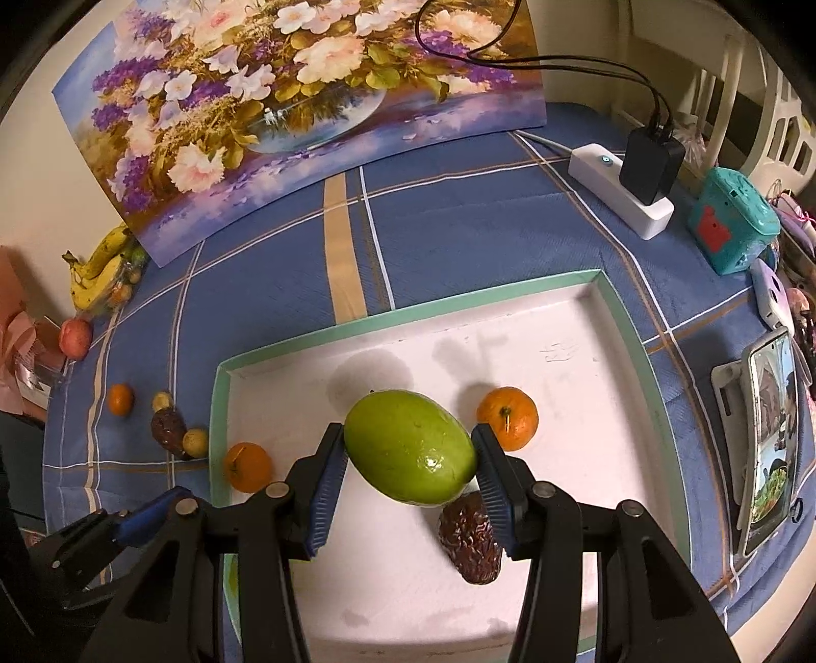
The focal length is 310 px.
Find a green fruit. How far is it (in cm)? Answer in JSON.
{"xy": [409, 447], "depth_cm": 9.6}
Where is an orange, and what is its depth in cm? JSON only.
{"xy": [511, 413], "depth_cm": 15.5}
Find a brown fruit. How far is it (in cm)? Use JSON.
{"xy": [168, 429], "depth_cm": 20.9}
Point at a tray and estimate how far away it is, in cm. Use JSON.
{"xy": [381, 594], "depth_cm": 15.0}
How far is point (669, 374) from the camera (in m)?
0.164
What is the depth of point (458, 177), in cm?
28.0
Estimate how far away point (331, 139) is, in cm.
29.1
